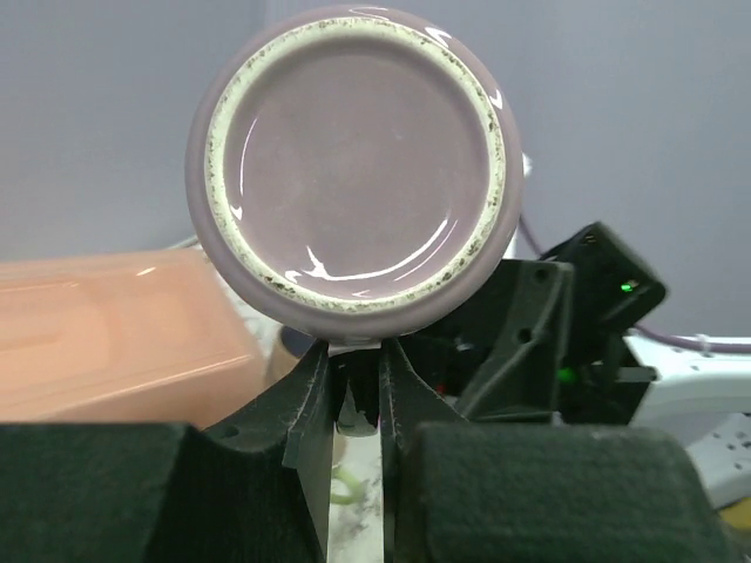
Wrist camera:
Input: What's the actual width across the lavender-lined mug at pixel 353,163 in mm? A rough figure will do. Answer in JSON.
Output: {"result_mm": 81}
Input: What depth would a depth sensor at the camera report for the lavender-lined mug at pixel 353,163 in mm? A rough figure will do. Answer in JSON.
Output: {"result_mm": 115}
